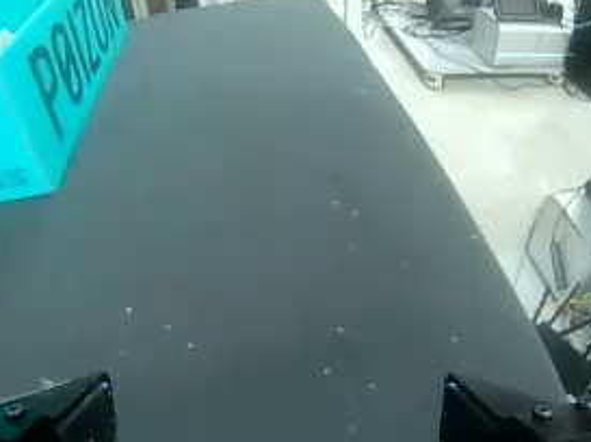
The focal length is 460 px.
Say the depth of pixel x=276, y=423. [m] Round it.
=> 0.26m
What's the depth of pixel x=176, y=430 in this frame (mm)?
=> 257mm
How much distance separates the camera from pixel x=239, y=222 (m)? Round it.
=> 0.37m
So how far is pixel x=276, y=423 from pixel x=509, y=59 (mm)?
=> 1965mm
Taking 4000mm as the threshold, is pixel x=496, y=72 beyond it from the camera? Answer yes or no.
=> No
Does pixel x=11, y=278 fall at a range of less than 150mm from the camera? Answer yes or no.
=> No
